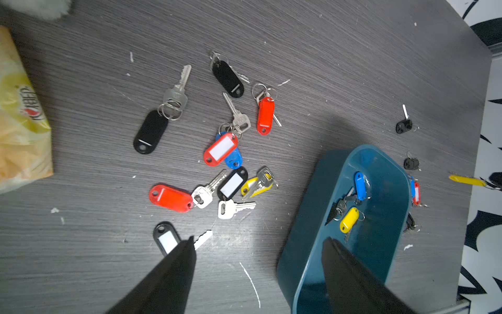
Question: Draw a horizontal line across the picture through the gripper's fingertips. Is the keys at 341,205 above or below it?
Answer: The keys at 341,205 appears above the gripper's fingertips in the picture.

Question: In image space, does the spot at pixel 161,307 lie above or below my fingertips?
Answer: In the camera image, the spot at pixel 161,307 is below the fingertips.

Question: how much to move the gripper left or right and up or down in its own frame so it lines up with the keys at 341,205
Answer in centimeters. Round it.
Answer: Move the gripper 15 cm right and 13 cm down.

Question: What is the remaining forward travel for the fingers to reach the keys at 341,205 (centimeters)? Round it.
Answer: 17 cm ahead.

